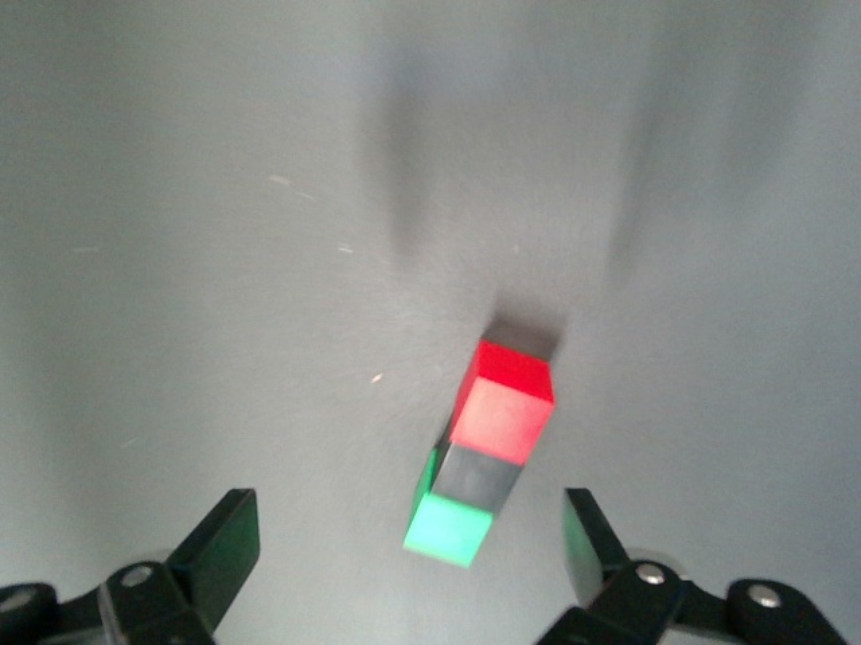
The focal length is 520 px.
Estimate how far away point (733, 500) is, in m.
0.27
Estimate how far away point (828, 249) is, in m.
0.21
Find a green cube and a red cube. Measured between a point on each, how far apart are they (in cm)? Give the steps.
Green cube: at (447, 530), depth ~ 25.9 cm
Red cube: at (503, 406), depth ~ 22.3 cm
Gap across the image ~ 7.1 cm
Depth gap = 25.9 - 22.3 = 3.6 cm
Straight-line distance = sqrt(gap across the image**2 + depth gap**2) = sqrt(7.1**2 + 3.6**2) = 8.0 cm
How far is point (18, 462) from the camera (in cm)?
31.3
